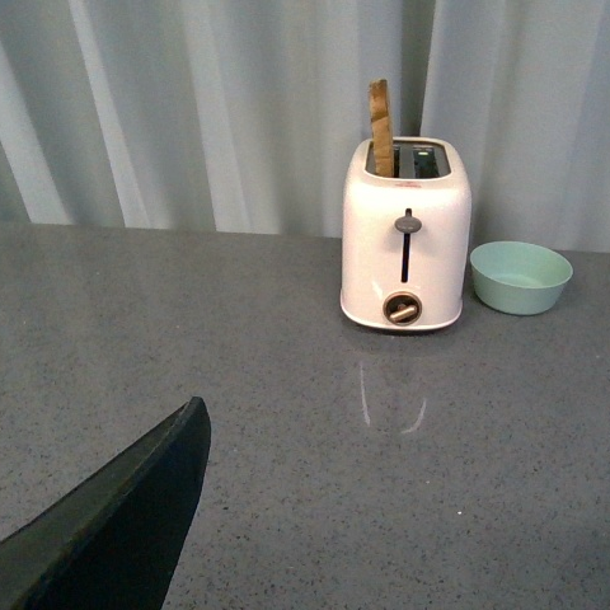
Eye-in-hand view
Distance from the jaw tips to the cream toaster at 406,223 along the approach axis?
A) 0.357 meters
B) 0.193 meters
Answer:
A
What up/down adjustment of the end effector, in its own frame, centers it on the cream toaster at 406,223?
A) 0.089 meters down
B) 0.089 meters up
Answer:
A
